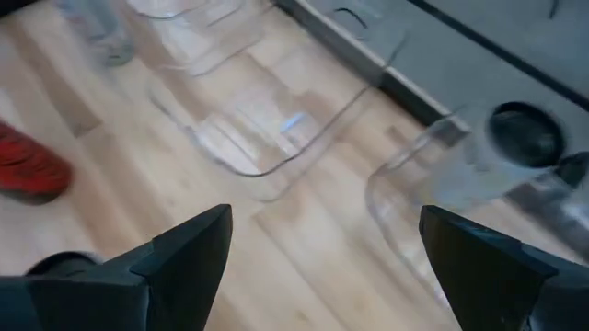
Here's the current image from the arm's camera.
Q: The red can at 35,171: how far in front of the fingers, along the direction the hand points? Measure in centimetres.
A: 19.1 centimetres
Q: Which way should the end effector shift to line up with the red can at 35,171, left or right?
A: Left
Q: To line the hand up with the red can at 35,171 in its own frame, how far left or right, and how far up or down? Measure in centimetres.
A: Left by 28.8 centimetres; down by 5.7 centimetres
